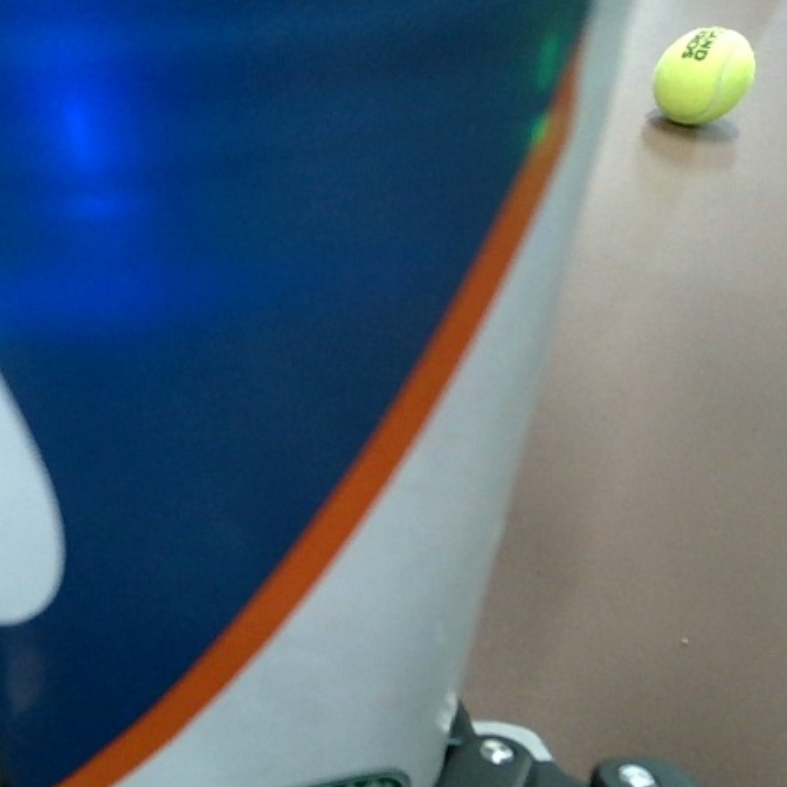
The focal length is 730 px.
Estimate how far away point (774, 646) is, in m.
0.241
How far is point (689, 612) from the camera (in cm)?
24.9
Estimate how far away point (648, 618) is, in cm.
24.8
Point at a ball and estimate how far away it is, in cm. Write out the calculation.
Position in the image: (704, 79)
Edges: (679, 38), (728, 111)
Apparent span = √((728 − 679)² + (111 − 38)²) = 88 px
Real span ≈ 7.0 cm
Depth = focal length × real span ÷ apparent span = 730 × 7.0 ÷ 88 = 58.1 cm
